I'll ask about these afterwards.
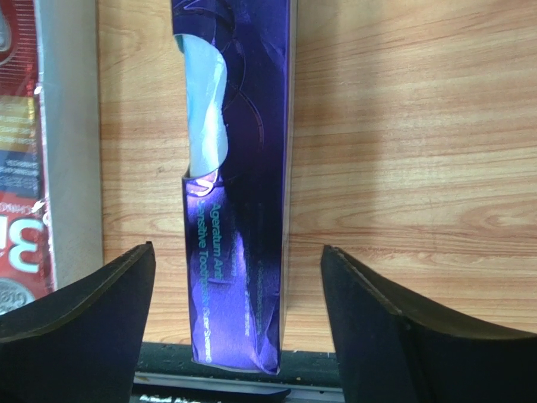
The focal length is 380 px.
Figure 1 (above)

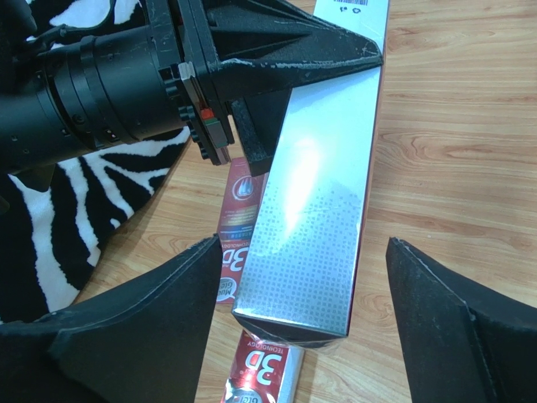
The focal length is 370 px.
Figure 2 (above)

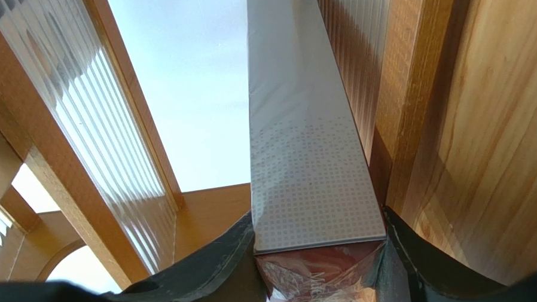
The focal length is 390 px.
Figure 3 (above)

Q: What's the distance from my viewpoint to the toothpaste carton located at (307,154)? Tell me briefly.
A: Around 0.132 m.
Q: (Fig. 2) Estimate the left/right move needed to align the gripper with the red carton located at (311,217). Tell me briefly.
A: Close to 0.004 m to the right.
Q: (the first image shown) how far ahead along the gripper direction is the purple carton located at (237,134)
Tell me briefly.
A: Estimated 0.023 m.
